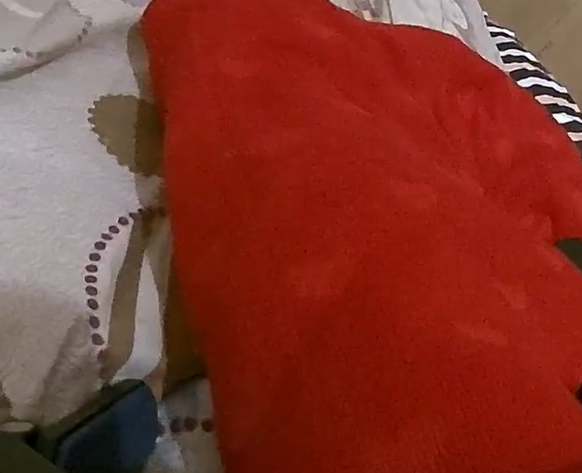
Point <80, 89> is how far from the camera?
198 millimeters

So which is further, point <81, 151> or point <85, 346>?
point <81, 151>

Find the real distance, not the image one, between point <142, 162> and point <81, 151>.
21 millimeters

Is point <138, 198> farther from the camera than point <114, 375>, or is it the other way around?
point <138, 198>

